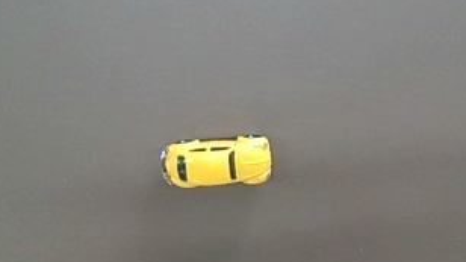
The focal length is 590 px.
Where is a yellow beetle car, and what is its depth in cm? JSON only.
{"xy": [203, 162], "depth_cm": 57.3}
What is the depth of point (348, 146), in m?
0.601
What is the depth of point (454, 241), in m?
0.624
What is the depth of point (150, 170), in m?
0.609
